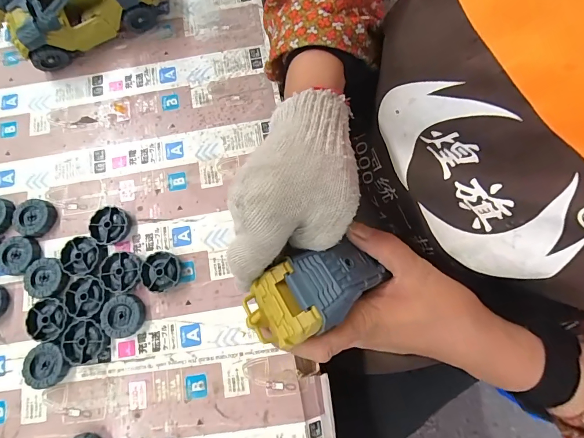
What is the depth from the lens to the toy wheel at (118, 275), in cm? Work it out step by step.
Edges: (99, 272), (140, 272)
Real span parallel to the image plane: about 4.1 cm
Apparent span = 140 - 99 = 41 px
Focal length: about 350 px
Distance from the camera = focal length * real span / apparent span = 350 * 4.1 / 41 = 35.0 cm
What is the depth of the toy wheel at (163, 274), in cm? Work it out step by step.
Edges: (140, 272), (181, 272)
Real span parallel to the image plane: about 4.1 cm
Apparent span = 181 - 140 = 41 px
Distance from the camera = focal length * real span / apparent span = 350 * 4.1 / 41 = 35.0 cm
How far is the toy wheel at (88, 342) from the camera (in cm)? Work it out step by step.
Edges: (60, 342), (110, 342)
Real span parallel to the image plane: about 4.8 cm
Apparent span = 110 - 60 = 50 px
Distance from the camera = focal length * real span / apparent span = 350 * 4.8 / 50 = 33.6 cm
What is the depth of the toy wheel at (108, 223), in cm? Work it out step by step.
Edges: (88, 226), (132, 226)
Real span parallel to the image plane: about 4.5 cm
Apparent span = 132 - 88 = 44 px
Distance from the camera = focal length * real span / apparent span = 350 * 4.5 / 44 = 35.8 cm
